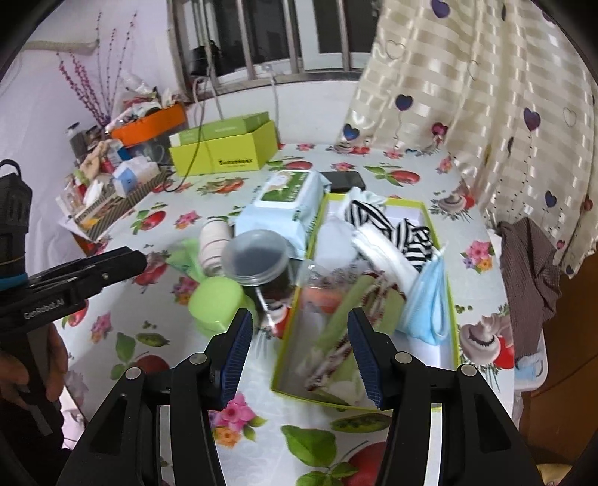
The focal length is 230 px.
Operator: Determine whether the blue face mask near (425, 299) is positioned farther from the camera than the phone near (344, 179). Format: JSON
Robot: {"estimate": false}
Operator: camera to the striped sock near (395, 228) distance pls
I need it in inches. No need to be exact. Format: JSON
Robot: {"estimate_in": 10}
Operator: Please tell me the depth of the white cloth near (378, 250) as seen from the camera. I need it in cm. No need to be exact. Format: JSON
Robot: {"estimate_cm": 22}
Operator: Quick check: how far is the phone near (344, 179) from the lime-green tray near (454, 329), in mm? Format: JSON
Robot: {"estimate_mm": 339}
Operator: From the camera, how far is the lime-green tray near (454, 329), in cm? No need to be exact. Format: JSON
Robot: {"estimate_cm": 17}
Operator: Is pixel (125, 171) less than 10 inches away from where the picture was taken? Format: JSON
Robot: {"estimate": false}
